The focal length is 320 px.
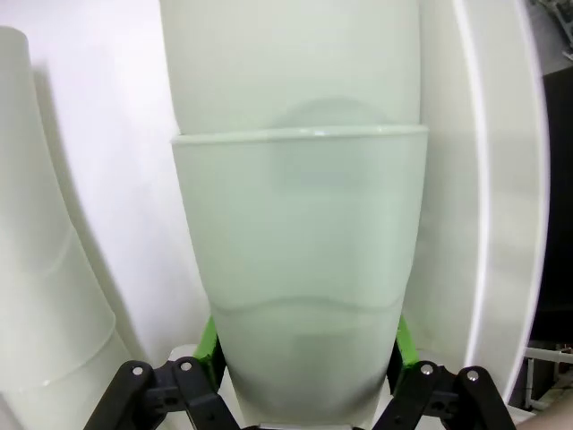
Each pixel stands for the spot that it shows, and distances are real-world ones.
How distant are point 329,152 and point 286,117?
1.1 centimetres

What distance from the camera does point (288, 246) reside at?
7.0 centimetres

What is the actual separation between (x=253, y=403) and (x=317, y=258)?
0.070m

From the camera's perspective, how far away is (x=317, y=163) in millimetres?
61

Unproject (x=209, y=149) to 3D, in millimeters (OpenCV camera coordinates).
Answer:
(-16, -16, 64)

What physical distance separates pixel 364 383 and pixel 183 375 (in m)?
0.060

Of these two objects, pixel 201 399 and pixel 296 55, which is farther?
pixel 201 399

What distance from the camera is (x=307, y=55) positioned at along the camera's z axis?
54 mm

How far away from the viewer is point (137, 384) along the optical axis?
84 millimetres

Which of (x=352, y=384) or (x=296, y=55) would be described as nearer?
(x=296, y=55)

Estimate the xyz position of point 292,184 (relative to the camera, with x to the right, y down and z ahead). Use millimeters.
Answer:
(1, -8, 63)

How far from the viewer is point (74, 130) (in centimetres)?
24.2

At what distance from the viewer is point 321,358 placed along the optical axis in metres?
0.086

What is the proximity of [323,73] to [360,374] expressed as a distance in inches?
3.39

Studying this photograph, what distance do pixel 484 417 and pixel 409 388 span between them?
27 millimetres

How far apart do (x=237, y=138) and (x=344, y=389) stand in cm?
8.2

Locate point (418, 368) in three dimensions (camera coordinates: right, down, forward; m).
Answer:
(0.044, 0.048, 0.095)

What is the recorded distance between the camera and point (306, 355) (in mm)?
85

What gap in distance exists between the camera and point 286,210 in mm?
66

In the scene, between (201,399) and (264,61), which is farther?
(201,399)

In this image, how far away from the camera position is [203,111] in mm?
63
